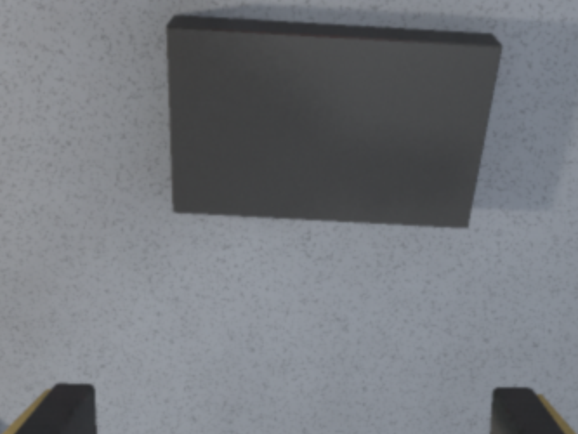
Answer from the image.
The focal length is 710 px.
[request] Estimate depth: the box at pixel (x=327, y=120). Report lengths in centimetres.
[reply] 32.3 centimetres or so.
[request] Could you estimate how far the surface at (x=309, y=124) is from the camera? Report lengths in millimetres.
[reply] Maybe 324 millimetres.
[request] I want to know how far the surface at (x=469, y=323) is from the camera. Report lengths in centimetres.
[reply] 40.4 centimetres, roughly.
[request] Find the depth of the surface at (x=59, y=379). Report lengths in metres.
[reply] Roughly 0.432 metres.
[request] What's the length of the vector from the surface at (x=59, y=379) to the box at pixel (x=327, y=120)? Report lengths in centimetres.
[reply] They're about 23.7 centimetres apart.
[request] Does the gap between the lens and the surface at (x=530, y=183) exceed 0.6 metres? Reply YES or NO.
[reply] NO.
